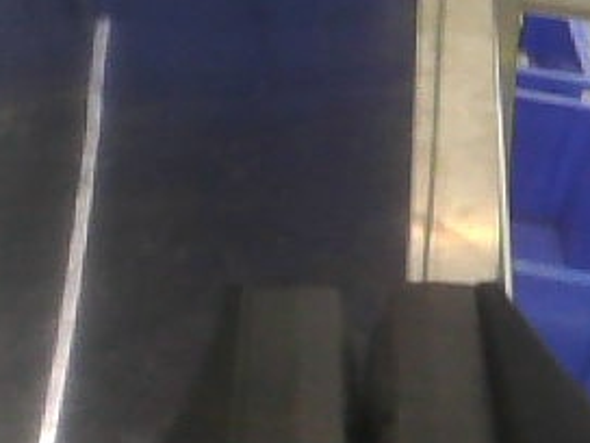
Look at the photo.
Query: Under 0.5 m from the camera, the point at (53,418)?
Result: yes
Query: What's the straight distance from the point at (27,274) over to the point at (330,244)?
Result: roughly 9.7 cm
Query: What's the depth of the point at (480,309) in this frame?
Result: roughly 10.9 cm
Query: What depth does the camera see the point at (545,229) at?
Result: roughly 125.9 cm
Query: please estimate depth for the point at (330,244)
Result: roughly 35.9 cm
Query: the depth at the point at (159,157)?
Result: roughly 40.9 cm
